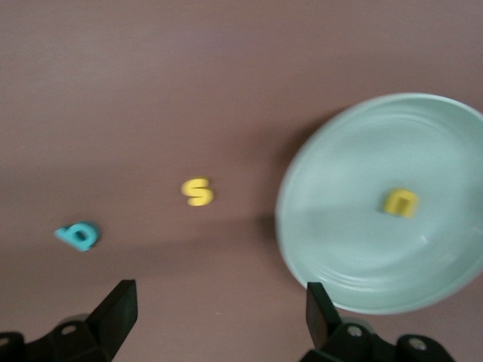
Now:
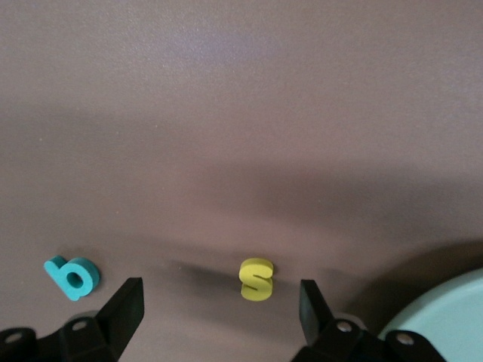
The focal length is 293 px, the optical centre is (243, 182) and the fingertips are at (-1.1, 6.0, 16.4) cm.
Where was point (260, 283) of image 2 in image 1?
[200, 191]
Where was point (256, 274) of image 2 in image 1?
[195, 186]
